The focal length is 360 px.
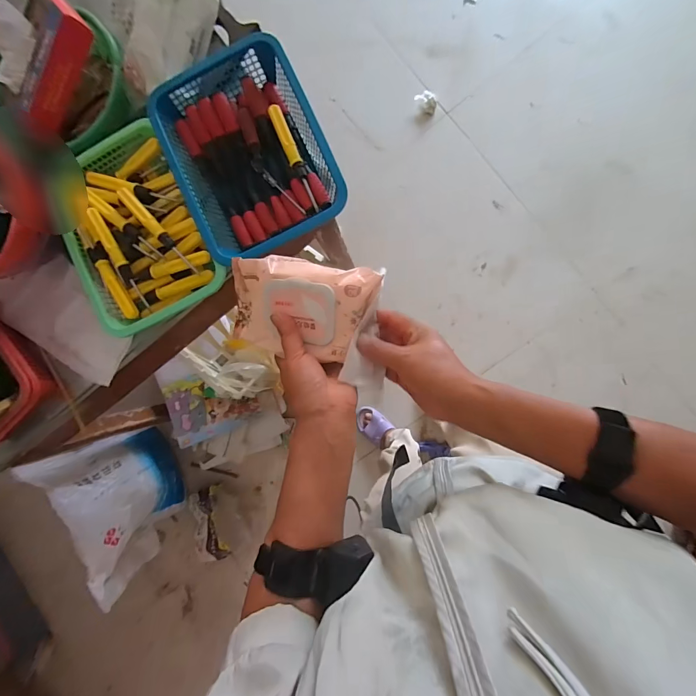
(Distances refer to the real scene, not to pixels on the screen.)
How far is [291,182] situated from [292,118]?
0.356 feet

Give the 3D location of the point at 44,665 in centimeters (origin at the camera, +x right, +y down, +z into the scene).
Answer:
(-132.2, 138.2, 154.6)

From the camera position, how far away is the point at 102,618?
1513mm

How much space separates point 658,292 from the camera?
3.848 feet

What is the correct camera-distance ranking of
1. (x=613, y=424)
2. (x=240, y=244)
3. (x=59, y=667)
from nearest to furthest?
(x=613, y=424), (x=240, y=244), (x=59, y=667)

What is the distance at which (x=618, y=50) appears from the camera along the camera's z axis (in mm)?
1191

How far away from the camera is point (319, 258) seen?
103.5cm

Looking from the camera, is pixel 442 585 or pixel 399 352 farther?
pixel 399 352

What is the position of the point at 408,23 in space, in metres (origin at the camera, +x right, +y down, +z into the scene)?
(0.229, -1.218, 1.334)

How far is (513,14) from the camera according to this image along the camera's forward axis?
4.280 ft

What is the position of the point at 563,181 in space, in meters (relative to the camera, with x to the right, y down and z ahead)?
(0.811, -0.629, 1.339)

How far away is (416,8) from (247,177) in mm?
1330

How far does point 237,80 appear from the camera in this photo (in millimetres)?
561

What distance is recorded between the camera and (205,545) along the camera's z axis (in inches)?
51.04

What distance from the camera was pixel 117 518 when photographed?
1010mm

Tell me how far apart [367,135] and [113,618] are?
2239 millimetres

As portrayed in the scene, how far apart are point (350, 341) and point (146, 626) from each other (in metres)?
1.879

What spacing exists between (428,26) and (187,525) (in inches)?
84.11

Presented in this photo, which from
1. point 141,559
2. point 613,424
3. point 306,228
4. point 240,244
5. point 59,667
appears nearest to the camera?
point 613,424

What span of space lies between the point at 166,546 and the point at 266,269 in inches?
60.79

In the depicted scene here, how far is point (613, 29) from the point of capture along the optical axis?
121.5 cm

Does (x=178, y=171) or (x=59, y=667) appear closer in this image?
(x=178, y=171)
